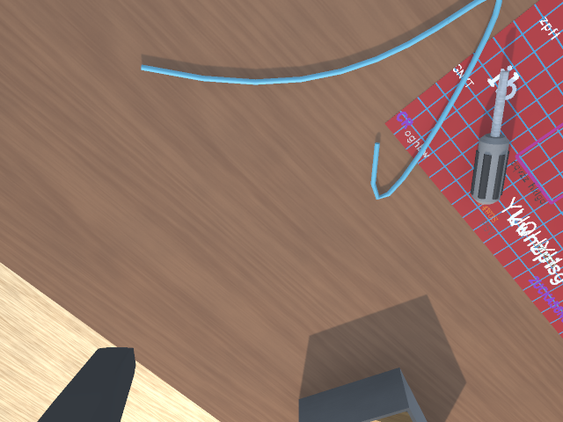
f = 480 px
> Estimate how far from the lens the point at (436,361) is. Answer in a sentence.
The depth at the point at (436,361) is 40.0 centimetres.
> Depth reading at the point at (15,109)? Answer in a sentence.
In camera coordinates, the point at (15,109) has a depth of 32.2 centimetres.
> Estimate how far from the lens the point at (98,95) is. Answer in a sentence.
In this image, the depth of the point at (98,95) is roughly 31.5 centimetres.
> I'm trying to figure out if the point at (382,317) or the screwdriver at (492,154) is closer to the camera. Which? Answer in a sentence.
Looking at the point at (382,317) and the screwdriver at (492,154), what sits nearer the lens is the screwdriver at (492,154).
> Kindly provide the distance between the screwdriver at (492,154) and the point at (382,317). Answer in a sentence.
The real-world distance between the screwdriver at (492,154) and the point at (382,317) is approximately 15.3 centimetres.
